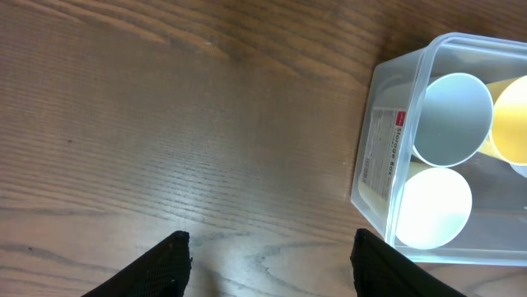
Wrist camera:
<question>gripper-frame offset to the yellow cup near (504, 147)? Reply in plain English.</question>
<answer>Move 210 mm right, 29 mm down and 140 mm forward.</answer>
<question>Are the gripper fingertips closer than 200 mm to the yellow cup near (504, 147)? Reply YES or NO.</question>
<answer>NO</answer>
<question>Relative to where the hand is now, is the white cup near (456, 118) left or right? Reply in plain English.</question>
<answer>Right.</answer>
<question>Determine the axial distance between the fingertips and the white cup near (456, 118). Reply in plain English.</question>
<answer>About 158 mm along the axis.</answer>
